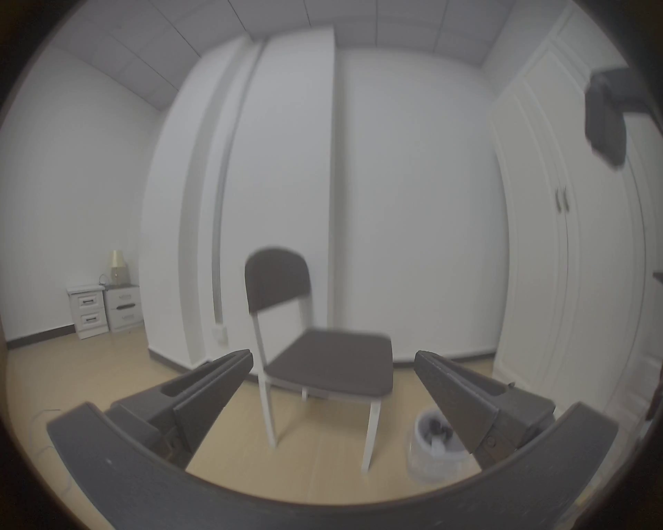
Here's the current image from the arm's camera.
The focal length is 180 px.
camera depth of pixel (456,223): 99.8 cm
camera depth of pixel (372,239): 106.7 cm
true distance pixel (309,380) to pixel (392,215): 97.2 cm
real distance pixel (266,283) to pixel (442,213): 109.9 cm
farther target (pixel (309,380), pixel (266,283)): Pixel (266,283)
pixel (367,106) observed depth: 102.5 cm
pixel (392,215) range from camera: 104.6 cm
